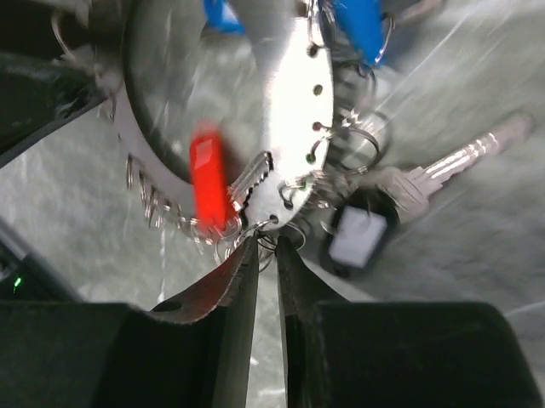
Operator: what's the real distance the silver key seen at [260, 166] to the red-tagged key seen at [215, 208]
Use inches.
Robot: The distance is about 1.2 inches.
